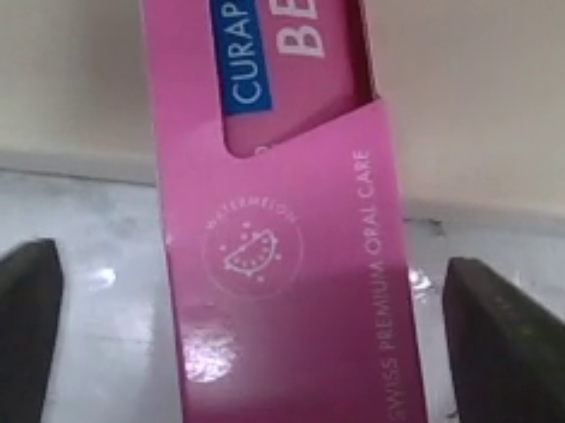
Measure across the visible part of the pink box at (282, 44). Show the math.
Real span ~ 3.7 cm
Endpoints: (148, 60), (363, 36)
Apparent span = sqrt((363 - 148)**2 + (60 - 36)**2) = 216 px
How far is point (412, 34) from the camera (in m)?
0.18
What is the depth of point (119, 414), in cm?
20.3
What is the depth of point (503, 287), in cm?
12.6
